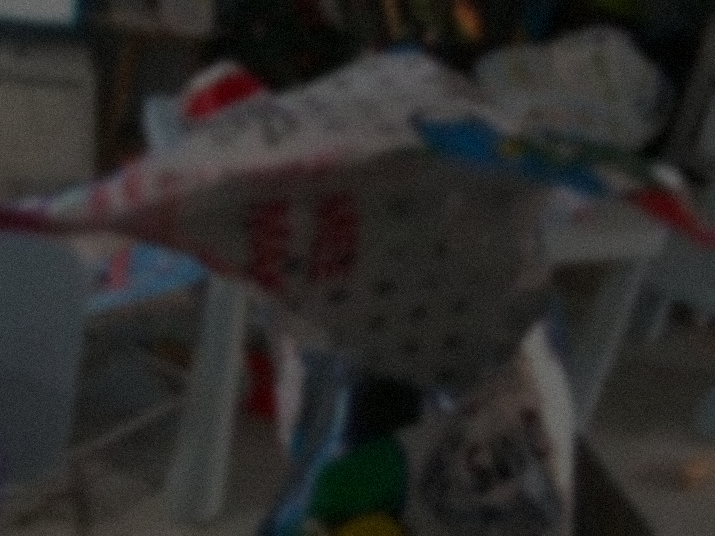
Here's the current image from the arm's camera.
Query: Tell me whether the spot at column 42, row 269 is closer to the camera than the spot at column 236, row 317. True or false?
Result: true
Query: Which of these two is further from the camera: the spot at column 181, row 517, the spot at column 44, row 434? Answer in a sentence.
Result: The spot at column 181, row 517 is deeper.
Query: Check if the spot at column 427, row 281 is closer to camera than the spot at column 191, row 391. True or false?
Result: true
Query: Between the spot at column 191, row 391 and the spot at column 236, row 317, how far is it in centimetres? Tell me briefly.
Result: approx 13.9 centimeters
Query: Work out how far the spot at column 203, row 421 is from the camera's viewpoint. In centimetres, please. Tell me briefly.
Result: Around 109.3 centimeters.
